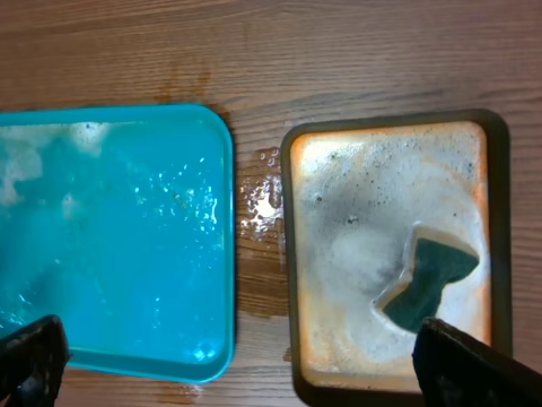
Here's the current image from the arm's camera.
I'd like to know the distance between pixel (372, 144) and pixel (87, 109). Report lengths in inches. ~12.1 inches
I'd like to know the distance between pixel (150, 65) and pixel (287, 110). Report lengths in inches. ~6.3 inches
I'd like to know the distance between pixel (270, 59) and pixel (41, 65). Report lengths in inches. ~10.8 inches
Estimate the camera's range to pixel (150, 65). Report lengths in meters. ~0.390 meters
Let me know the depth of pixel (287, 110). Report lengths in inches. ~14.7 inches
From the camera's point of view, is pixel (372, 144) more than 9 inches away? yep
